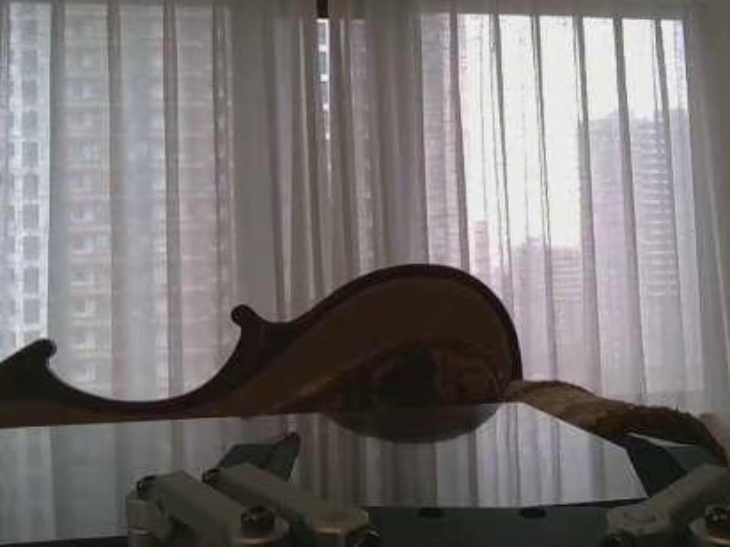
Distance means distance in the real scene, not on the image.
What's the spatial distance between the spot at pixel (582, 71) and the spot at pixel (107, 349)?
Around 7.0 ft
Next, the distance between the spot at pixel (700, 360) and the spot at pixel (57, 284).
Around 8.2 ft
Could you estimate how far the spot at pixel (128, 328) is from the camera?
Around 8.5 ft
Guess how far the spot at pixel (564, 344) is from the lens.
Around 8.8 ft
I need the actual distance from the spot at pixel (342, 231) to the spot at pixel (128, 328), not the on-screen one.
Around 2.8 ft
